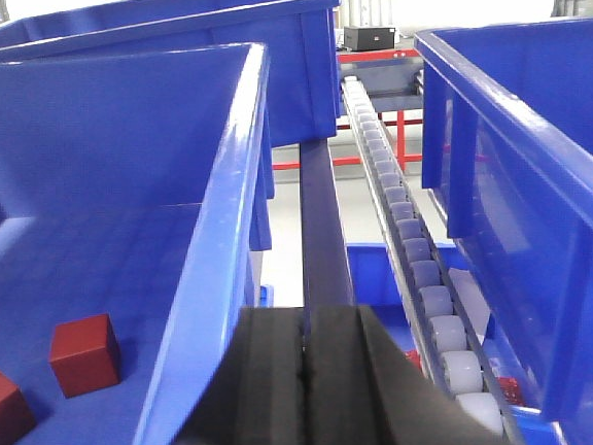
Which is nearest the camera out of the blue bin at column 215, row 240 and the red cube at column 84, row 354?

The blue bin.

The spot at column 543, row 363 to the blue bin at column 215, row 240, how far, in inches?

9.0 inches.

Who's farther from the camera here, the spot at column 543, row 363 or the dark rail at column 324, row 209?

The dark rail at column 324, row 209.

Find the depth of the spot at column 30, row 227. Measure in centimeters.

56.3 centimeters.

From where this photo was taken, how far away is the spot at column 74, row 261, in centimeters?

49.5 centimeters.

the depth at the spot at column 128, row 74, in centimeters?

50.5 centimeters.

